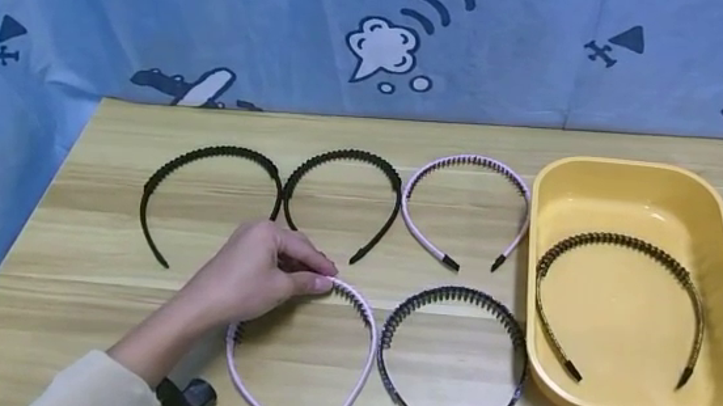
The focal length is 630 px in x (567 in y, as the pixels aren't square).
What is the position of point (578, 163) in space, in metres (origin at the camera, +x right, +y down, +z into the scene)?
(0.198, -0.039, 0.558)

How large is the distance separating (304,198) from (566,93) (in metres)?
0.29

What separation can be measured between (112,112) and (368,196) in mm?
337

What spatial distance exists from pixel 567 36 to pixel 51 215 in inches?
21.27

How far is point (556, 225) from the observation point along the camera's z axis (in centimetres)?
57.8

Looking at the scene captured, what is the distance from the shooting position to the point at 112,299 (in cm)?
60.3

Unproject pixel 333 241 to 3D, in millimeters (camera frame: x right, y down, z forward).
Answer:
(-26, 40, 605)

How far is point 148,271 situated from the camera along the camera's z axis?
0.61 meters

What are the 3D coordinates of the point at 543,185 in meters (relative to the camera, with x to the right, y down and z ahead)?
(0.167, -0.017, 0.565)

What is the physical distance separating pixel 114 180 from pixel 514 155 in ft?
1.37

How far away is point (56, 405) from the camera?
41.5 centimetres

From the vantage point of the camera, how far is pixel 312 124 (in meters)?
0.70

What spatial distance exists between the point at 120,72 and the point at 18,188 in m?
0.17

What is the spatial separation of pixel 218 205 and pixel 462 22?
1.029 feet

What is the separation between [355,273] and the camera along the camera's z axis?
0.58 m

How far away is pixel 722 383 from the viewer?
490 mm

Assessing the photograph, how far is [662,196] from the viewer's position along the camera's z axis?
1.818ft

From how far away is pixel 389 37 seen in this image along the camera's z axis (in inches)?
23.48
